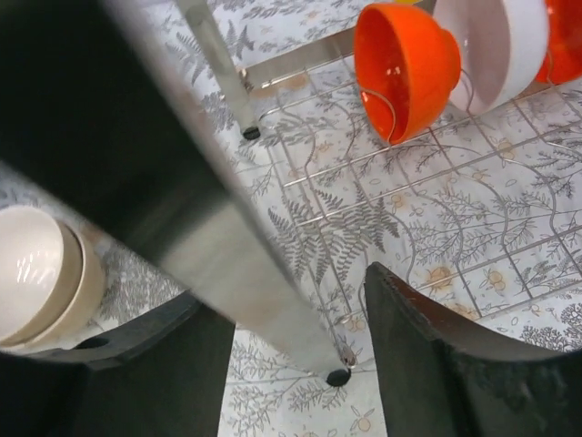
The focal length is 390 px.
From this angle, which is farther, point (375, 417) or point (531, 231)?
point (531, 231)

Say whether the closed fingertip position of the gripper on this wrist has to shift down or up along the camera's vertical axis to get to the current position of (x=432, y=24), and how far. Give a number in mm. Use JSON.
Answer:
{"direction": "up", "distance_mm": 160}

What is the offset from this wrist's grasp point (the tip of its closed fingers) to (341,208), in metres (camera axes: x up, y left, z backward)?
(0.030, -0.045, -0.227)

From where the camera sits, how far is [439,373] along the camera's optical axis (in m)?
0.069

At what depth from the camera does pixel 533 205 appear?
13.38 inches

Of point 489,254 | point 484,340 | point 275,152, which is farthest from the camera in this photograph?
point 275,152

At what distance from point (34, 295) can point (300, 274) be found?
24.4 cm

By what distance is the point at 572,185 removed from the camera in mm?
341

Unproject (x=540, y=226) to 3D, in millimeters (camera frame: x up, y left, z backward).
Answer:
(-7, -216, -331)

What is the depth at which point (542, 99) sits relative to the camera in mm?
381

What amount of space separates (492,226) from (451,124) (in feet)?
0.375

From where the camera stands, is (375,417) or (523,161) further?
(523,161)

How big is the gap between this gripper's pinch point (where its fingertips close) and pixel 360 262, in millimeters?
211

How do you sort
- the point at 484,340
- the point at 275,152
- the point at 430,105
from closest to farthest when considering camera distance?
the point at 484,340, the point at 430,105, the point at 275,152

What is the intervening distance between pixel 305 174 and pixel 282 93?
11.3 cm

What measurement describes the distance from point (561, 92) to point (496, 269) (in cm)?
20.2

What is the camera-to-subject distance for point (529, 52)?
0.275 m

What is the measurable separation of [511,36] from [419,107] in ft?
0.251

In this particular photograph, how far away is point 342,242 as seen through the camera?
0.362 meters

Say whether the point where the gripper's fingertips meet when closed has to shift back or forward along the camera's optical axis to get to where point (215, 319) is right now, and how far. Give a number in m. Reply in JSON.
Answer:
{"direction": "back", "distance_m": 0.033}

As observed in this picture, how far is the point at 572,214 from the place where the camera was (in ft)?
1.083

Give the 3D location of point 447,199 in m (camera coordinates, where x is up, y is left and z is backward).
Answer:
(0.017, -0.145, -0.358)

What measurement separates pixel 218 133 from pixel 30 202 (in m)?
0.233

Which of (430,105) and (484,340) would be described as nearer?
(484,340)

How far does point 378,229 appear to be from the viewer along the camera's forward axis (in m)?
0.360

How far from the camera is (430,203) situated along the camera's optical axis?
1.183 feet

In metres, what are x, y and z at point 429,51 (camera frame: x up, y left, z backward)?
(0.117, -0.097, -0.273)
